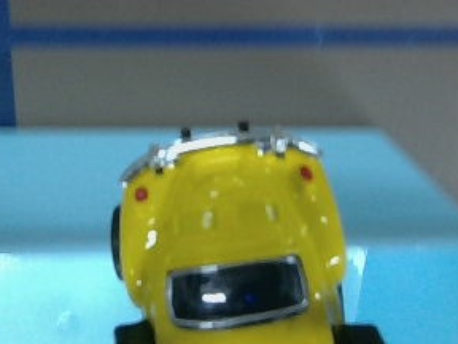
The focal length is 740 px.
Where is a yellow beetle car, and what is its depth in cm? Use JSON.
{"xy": [226, 228], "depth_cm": 14.6}
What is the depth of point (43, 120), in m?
0.33
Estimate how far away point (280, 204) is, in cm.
14.9
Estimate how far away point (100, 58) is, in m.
0.32
